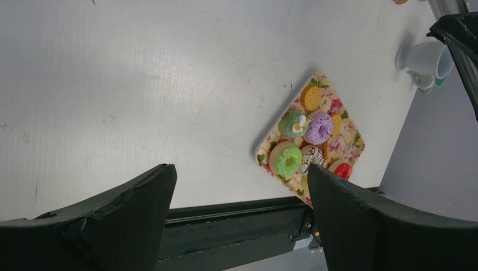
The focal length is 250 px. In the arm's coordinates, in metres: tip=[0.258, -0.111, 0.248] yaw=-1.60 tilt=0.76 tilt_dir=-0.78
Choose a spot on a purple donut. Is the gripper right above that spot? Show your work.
Purple donut: pixel (319, 131)
Going straight down, the gripper lands at: (149, 103)
Error right in the image ≈ 0.315 m
Error up in the image ≈ -0.087 m
Image right, in the arm's axes = (cos(yaw), sin(yaw)) = (cos(-1.60), sin(-1.60)) = (-0.029, -1.000)
Image up, in the arm's axes = (-sin(yaw), cos(yaw)) = (1.000, -0.029)
Move = error right × image right + error up × image up = 0.315 × (-0.029, -1.000) + (-0.087) × (1.000, -0.029) = (-0.096, -0.312) m
New position = tip + move = (0.258, -0.111) + (-0.096, -0.312) = (0.162, -0.423) m
Distance to move = √((-0.096)² + (-0.312)²) = 0.326 m
Lined up (within 0.02 m)? 0.326 ≥ 0.02, so no
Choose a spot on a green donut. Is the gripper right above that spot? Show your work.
Green donut: pixel (289, 160)
Going straight down, the gripper lands at: (149, 103)
Error right in the image ≈ 0.238 m
Error up in the image ≈ -0.133 m
Image right, in the arm's axes = (cos(yaw), sin(yaw)) = (cos(-1.60), sin(-1.60)) = (-0.029, -1.000)
Image up, in the arm's axes = (-sin(yaw), cos(yaw)) = (1.000, -0.029)
Move = error right × image right + error up × image up = 0.238 × (-0.029, -1.000) + (-0.133) × (1.000, -0.029) = (-0.140, -0.234) m
New position = tip + move = (0.258, -0.111) + (-0.140, -0.234) = (0.118, -0.345) m
Distance to move = √((-0.140)² + (-0.234)²) = 0.273 m
Lined up (within 0.02 m)? 0.273 ≥ 0.02, so no
